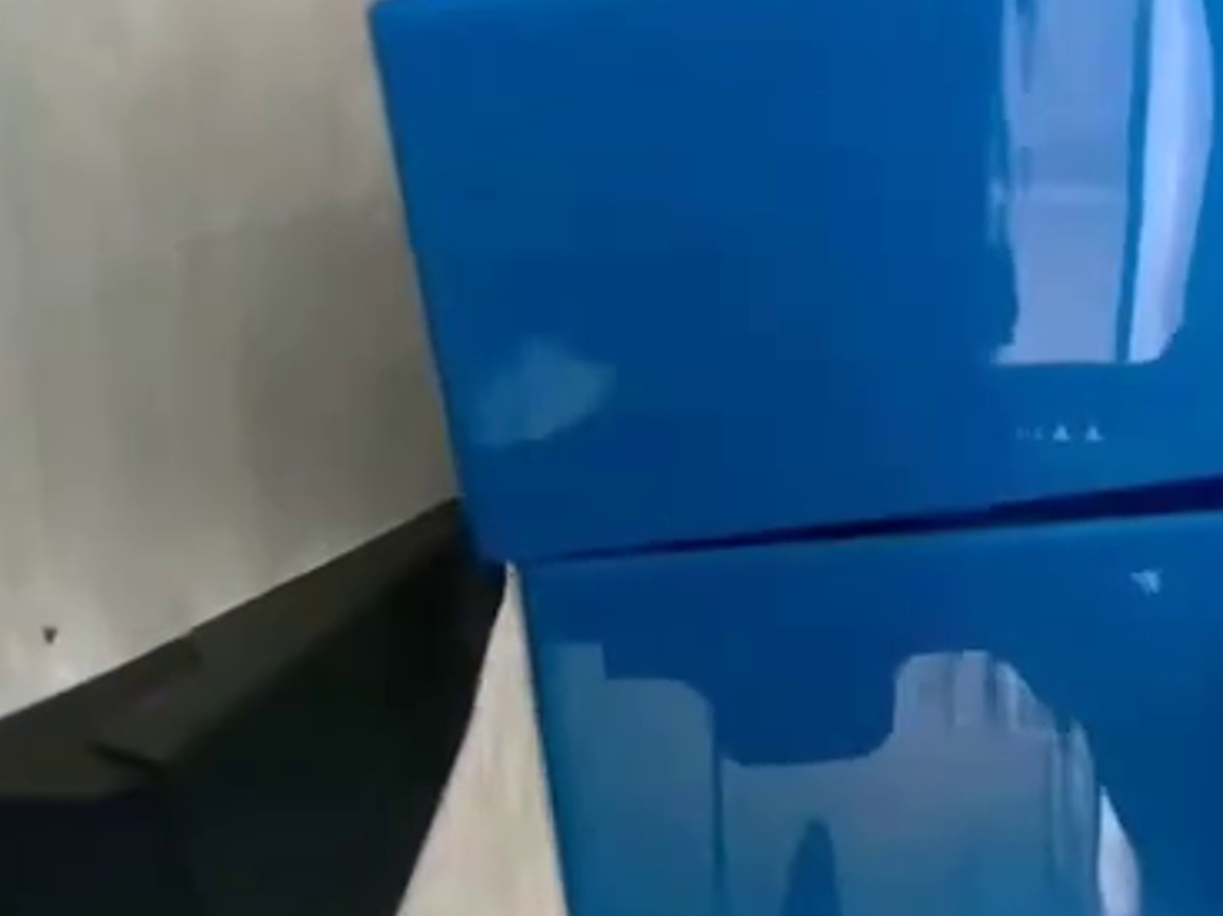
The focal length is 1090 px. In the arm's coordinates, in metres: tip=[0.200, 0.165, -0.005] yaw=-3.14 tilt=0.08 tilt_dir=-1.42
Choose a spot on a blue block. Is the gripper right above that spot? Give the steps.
Blue block: pixel (881, 408)
Spot straight below the gripper: (875, 562)
Offset right in the picture ~ -0.003 m
Offset up in the picture ~ 0.025 m
Picture right, in the arm's axes = (cos(yaw), sin(yaw)) = (cos(-3.14), sin(-3.14)) = (-1.000, -0.002)
Picture up, in the arm's axes = (-sin(yaw), cos(yaw)) = (0.002, -1.000)
Move = offset right * picture right + offset up * picture up = -0.003 * (-1.000, -0.002) + 0.025 * (0.002, -1.000) = (0.003, -0.025) m
Target = tip + move = (0.200, 0.165) + (0.003, -0.025) = (0.203, 0.140) m
Distance to move = sqrt(0.003**2 + (-0.025)**2) = 0.025 m
Lined up (within 0.02 m)? 0.025 >= 0.02, so no
